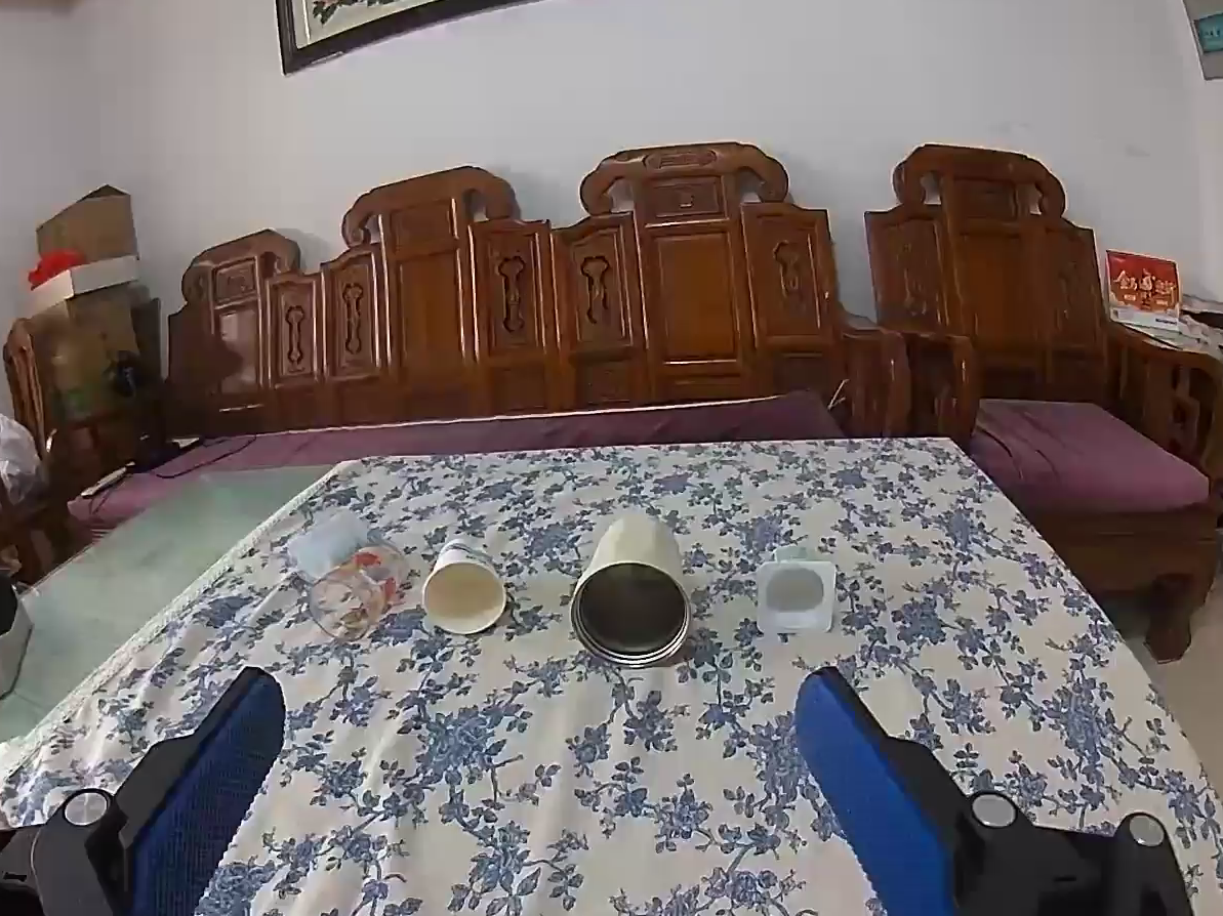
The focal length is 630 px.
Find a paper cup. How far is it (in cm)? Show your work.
Location: (466, 597)
Opposite edges: (447, 630), (485, 554)
Span in the image = √((485 - 447)² + (630 - 554)²) = 85 px
True span ≈ 7.8 cm
Distance = focal length × true span / span in the image = 630 × 7.8 / 85 = 57.8 cm
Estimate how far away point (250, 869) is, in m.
0.323
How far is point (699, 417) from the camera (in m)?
1.375
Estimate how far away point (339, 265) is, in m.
1.712
